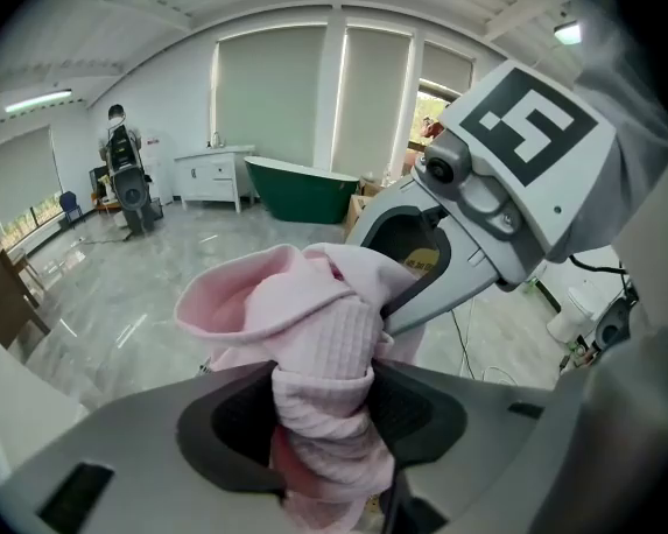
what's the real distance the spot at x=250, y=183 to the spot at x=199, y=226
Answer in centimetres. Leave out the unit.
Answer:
94.0
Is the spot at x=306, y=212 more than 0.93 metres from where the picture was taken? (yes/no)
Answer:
yes
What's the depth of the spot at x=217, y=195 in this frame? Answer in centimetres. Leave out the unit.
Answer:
189.0
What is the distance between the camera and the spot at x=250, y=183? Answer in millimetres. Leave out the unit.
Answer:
2156
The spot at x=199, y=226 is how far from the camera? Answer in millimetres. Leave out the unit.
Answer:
1629
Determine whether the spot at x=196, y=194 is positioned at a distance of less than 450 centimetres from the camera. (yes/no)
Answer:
yes
